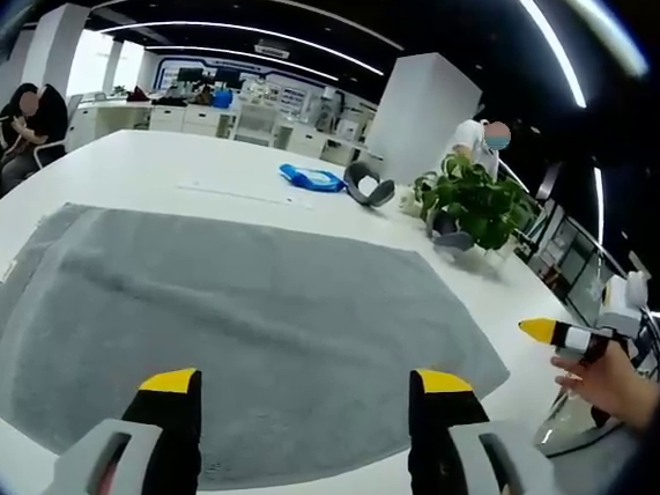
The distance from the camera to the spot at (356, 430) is 6.2 inches.
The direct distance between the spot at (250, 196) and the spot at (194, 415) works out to 17.6 inches.
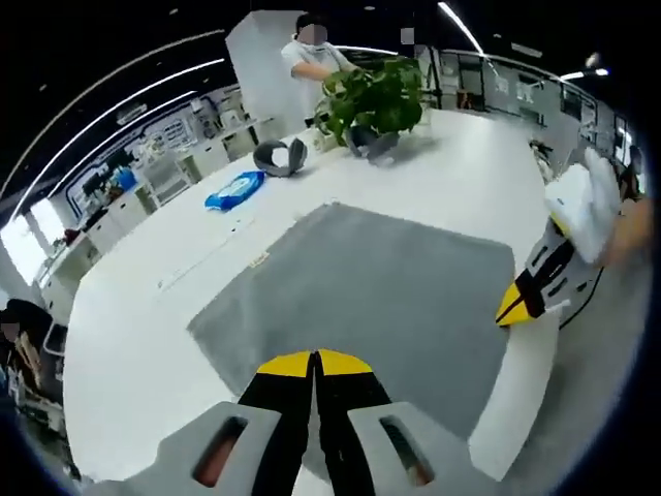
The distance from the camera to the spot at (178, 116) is 159.8 inches.
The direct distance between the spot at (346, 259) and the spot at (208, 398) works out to 10.3 inches.
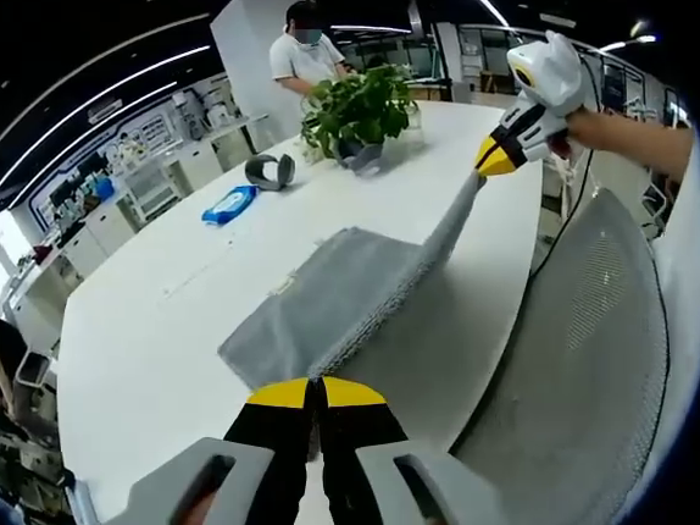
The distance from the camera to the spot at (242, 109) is 126.1 inches.
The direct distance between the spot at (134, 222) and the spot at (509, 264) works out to 116.9 inches.
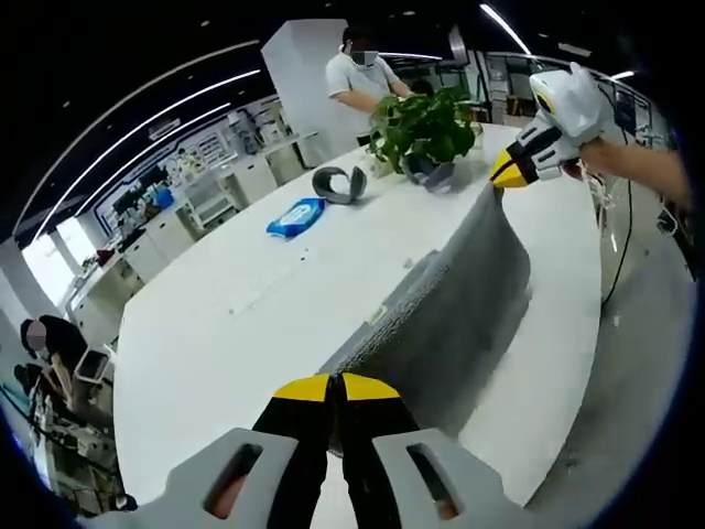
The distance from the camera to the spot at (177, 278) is 26.4 inches.
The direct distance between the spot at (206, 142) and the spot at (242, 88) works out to 66.5 inches.
